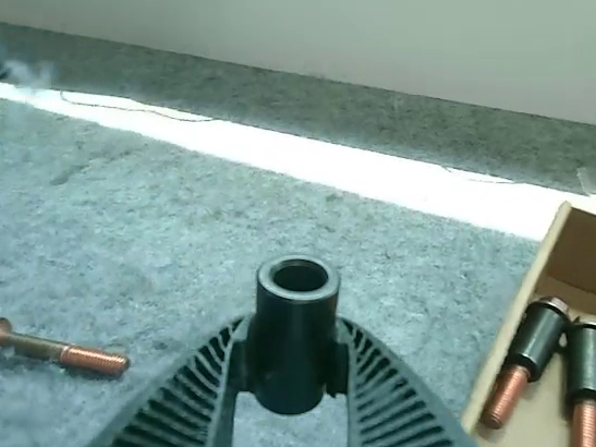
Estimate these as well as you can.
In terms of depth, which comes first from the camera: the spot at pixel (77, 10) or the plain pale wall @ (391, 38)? plain pale wall @ (391, 38)
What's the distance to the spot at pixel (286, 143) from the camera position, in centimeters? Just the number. 39.4
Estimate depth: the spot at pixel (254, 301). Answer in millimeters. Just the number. 269
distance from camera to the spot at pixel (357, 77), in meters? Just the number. 0.473
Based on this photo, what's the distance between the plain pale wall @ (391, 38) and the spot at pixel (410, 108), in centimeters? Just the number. 6.5
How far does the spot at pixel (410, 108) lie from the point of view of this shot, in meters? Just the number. 0.435
